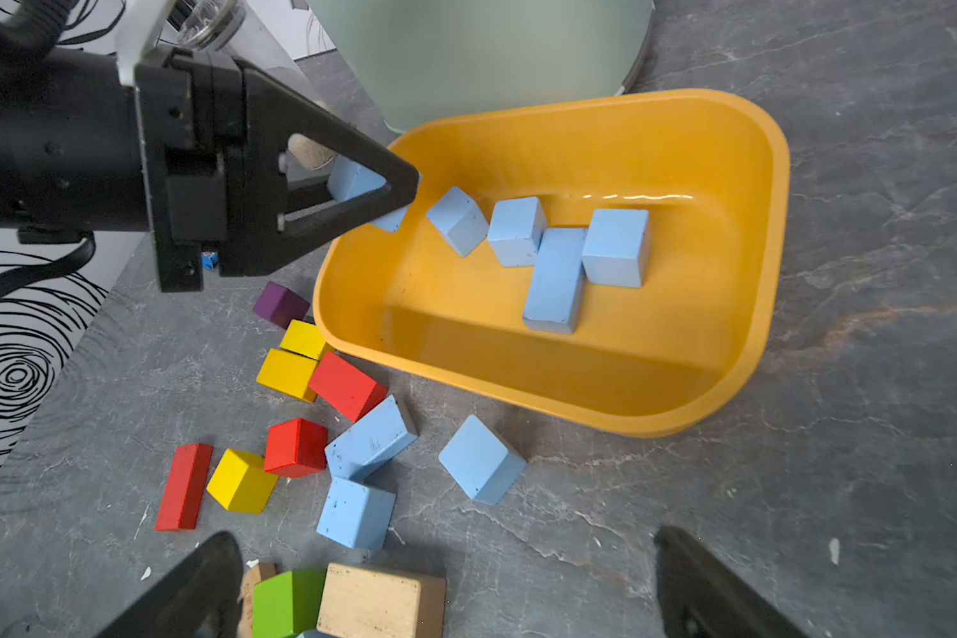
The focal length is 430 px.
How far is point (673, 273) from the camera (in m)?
0.240
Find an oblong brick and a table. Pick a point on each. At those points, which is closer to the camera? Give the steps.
Oblong brick: pixel (555, 279), depth ≈ 25.5 cm
Table: pixel (838, 455), depth ≈ 18.0 cm
Depths: 18.0 < 25.5
Answer: table
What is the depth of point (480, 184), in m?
0.325
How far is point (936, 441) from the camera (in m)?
0.169
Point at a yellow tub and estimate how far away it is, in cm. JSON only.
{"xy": [707, 144], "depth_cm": 22.1}
